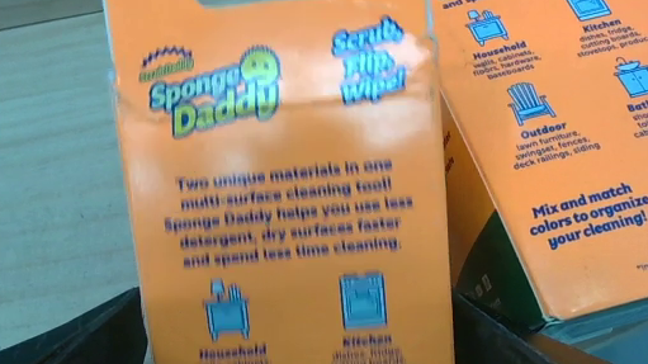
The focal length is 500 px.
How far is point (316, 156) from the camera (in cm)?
10.1
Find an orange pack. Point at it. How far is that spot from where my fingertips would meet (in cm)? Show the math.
Where the fingertips would meet: pixel (290, 300), depth ≈ 14.9 cm
Orange pack: pixel (278, 114), depth ≈ 10.0 cm
Forward = object depth - fingertip depth = 10.0 - 14.9 = -4.9 cm
Right of the fingertips ≈ -0.2 cm
Down from the fingertips ≈ -4.3 cm
Distance = sqrt(forward^2 + right^2 + down^2) = sqrt((-4.9)^2 + (-0.2)^2 + (-4.3)^2) = 6.5 cm
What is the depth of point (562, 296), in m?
0.11
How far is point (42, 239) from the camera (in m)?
0.21
